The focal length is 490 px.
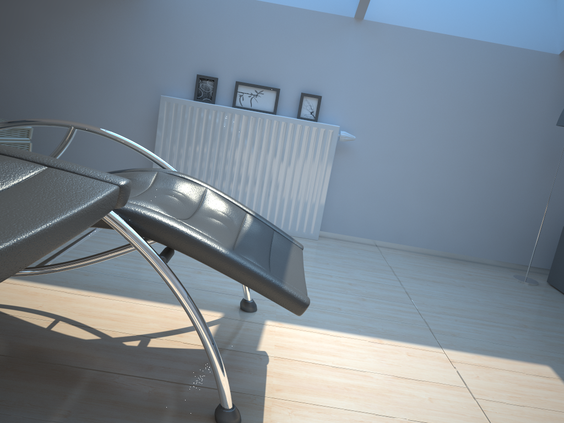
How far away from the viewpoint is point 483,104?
10.9 ft

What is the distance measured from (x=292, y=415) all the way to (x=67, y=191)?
0.98m

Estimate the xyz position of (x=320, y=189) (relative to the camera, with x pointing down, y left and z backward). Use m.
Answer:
(-0.15, -0.27, -3.33)

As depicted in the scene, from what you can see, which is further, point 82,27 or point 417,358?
point 82,27

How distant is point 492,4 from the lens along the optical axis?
3.34m

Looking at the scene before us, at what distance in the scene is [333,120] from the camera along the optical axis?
3.36 m

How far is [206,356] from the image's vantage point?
5.49 ft

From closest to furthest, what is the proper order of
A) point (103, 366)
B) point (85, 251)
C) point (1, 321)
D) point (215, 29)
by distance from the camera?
1. point (103, 366)
2. point (1, 321)
3. point (85, 251)
4. point (215, 29)

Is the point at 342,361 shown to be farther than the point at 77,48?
No

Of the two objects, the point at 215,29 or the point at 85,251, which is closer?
the point at 85,251

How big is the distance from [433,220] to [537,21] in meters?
1.52

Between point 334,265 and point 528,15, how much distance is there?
219cm

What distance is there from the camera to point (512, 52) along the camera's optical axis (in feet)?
10.7

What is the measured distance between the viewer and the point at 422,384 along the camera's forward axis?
1732 millimetres

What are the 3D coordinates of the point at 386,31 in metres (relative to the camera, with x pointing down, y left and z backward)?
(-1.19, -0.69, -3.23)

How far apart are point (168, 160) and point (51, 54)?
105cm

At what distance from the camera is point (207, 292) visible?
2.21 meters

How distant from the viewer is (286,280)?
4.78 ft

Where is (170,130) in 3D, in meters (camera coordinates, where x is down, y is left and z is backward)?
(-0.54, 0.74, -3.26)

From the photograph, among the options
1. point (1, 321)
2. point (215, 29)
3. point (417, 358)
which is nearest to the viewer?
point (1, 321)

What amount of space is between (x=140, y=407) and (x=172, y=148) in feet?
7.16

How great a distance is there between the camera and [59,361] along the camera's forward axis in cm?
150

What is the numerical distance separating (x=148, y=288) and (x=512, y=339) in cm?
168
